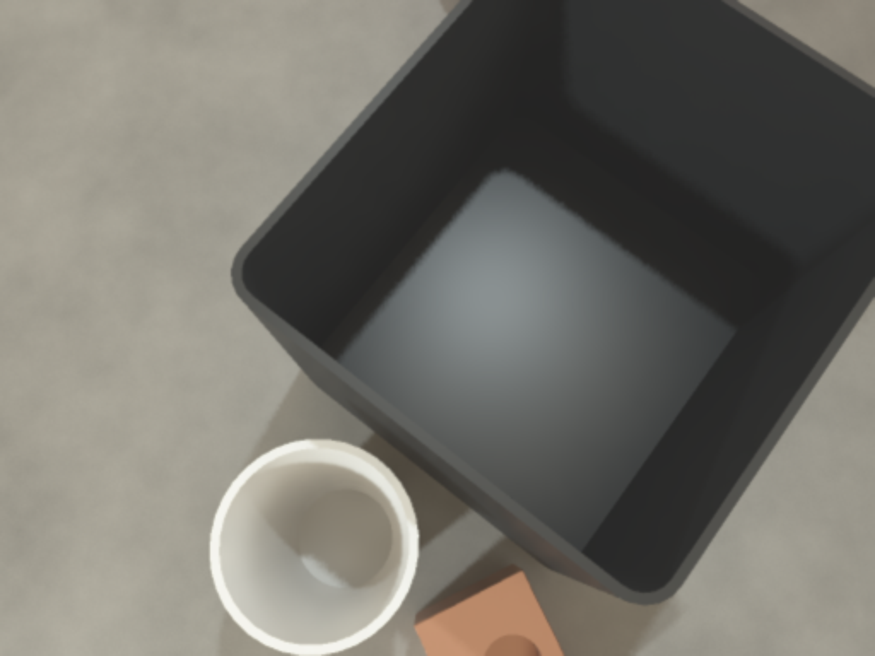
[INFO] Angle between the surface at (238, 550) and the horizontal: 84°
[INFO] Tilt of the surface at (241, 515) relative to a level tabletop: 84°
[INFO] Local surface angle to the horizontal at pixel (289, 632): 83°
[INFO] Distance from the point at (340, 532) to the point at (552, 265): 164 millimetres
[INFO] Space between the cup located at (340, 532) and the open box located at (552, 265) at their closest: 11 millimetres
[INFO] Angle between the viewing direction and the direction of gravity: 14°
